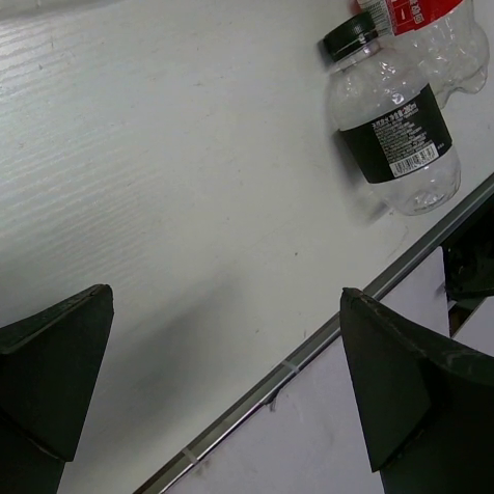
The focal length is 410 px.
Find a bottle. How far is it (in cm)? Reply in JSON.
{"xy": [382, 102], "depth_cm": 25.2}
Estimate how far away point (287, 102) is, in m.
0.264
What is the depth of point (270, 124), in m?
0.259
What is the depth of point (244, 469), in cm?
29.1
